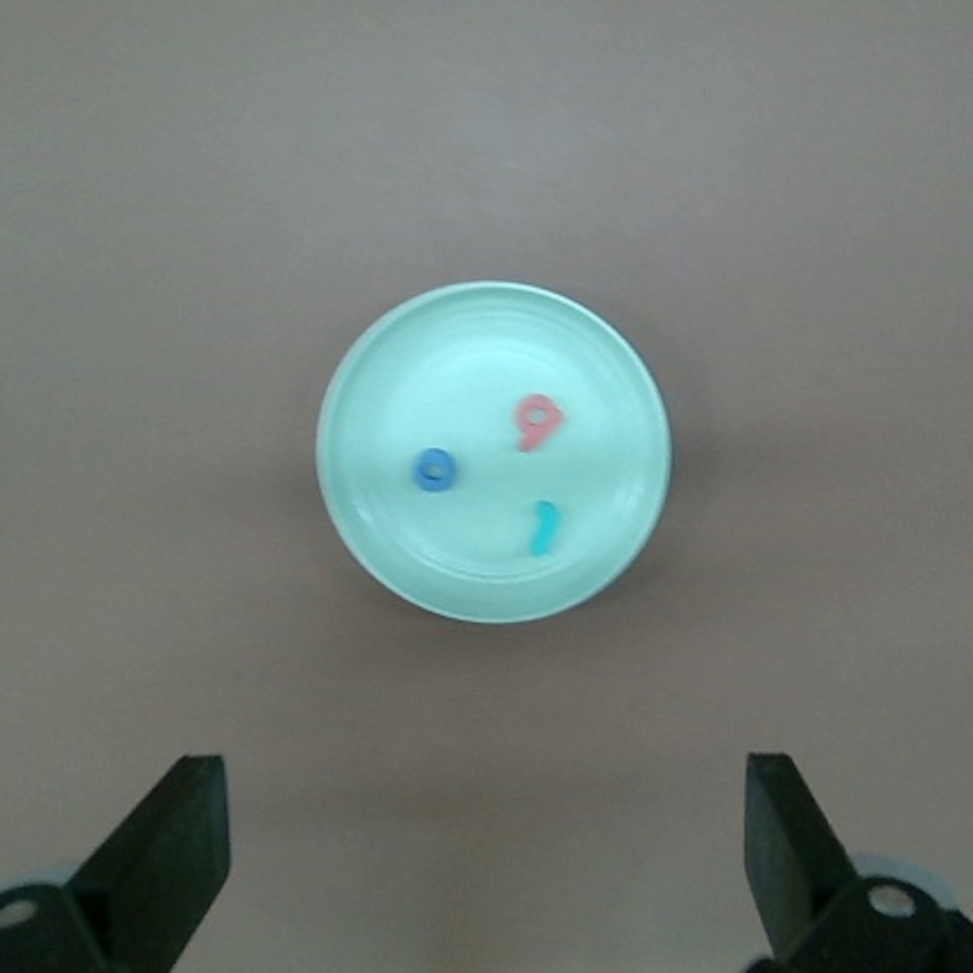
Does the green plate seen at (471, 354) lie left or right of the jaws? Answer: Left
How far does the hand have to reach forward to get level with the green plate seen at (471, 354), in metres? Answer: 0.352 meters
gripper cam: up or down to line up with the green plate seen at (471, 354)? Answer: Up
